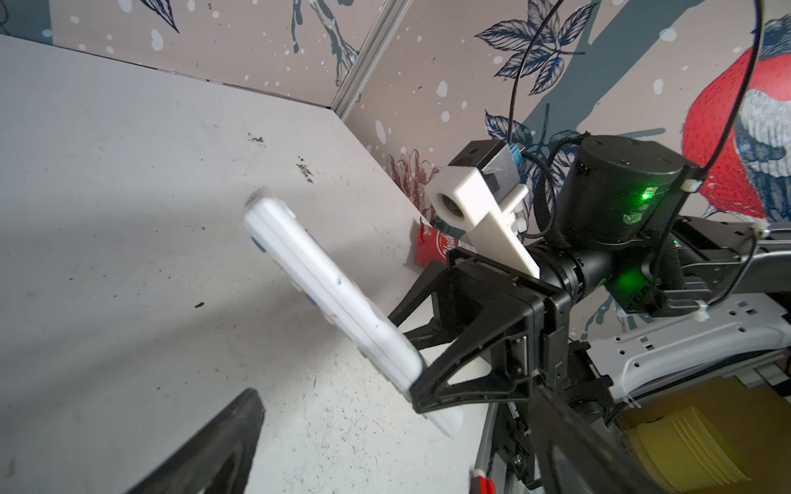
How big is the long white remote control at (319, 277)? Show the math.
Real size: about 11.8 cm
Endpoints: (249, 200), (413, 381)
Size in the image = sqrt((413 - 249)^2 + (381 - 200)^2) = 244 px
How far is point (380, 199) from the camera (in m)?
0.634
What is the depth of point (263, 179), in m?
0.431
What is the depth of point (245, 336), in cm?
27.3
